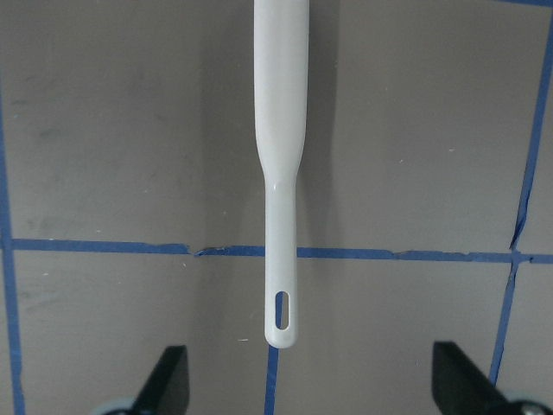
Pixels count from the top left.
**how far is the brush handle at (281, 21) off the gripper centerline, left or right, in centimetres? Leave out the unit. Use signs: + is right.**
-1.0

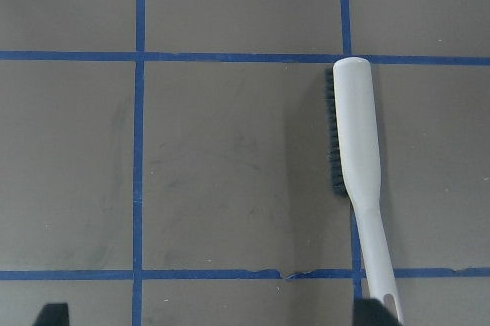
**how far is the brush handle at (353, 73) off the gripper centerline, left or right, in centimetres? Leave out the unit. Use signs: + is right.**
17.1

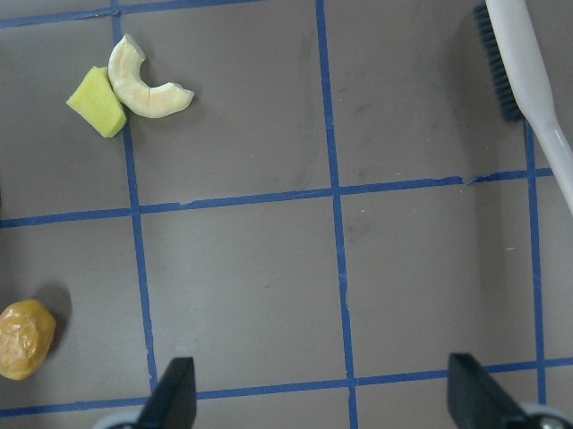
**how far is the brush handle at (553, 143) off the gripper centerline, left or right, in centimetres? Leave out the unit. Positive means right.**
27.0

